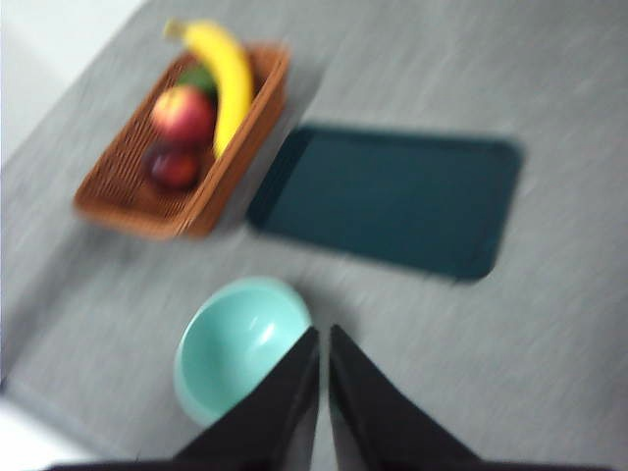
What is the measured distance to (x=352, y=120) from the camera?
526mm

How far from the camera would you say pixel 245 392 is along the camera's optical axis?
1.293ft

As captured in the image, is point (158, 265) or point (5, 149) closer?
point (158, 265)

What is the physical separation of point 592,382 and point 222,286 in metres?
0.337

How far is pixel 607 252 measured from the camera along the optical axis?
1.162 feet

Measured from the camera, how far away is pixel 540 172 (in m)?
0.409

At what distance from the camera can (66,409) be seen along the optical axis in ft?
1.489

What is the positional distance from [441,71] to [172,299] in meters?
0.400

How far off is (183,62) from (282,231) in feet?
0.973

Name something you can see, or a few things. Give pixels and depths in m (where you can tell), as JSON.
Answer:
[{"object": "basket", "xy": [132, 210]}, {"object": "plum", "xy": [175, 167], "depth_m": 0.518}, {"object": "teal bowl", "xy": [243, 343], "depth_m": 0.417}]

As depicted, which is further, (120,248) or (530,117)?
(120,248)

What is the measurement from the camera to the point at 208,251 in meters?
0.498

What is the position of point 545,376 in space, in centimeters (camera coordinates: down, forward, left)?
(10.4, 32.5, -16.3)

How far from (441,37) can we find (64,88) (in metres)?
0.680

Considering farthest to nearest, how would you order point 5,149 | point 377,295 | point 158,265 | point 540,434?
point 5,149, point 158,265, point 377,295, point 540,434

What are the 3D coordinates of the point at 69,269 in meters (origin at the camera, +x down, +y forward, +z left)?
(0.044, 0.562, 0.319)

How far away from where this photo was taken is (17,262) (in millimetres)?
606

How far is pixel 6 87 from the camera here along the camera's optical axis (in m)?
0.745
